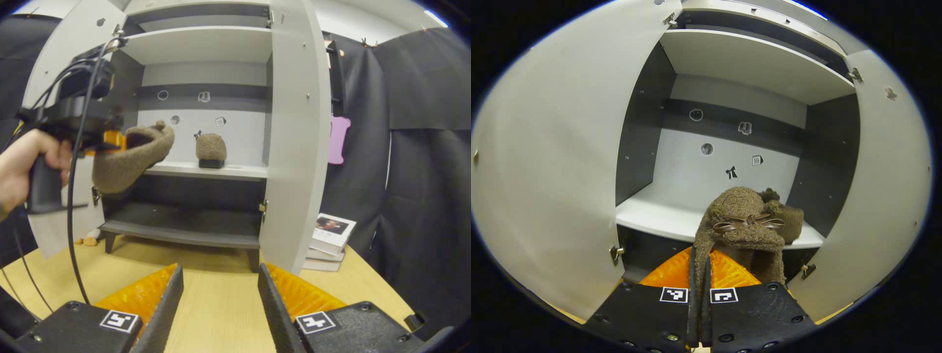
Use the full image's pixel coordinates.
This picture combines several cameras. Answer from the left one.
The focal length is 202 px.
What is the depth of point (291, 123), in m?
0.290
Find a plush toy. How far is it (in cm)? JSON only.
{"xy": [88, 241], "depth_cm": 58.5}
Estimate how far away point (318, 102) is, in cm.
19.1
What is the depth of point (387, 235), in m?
0.812
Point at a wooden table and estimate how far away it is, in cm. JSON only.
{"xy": [206, 325], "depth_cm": 32.8}
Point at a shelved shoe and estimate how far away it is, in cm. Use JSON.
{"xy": [211, 148], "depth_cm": 44.8}
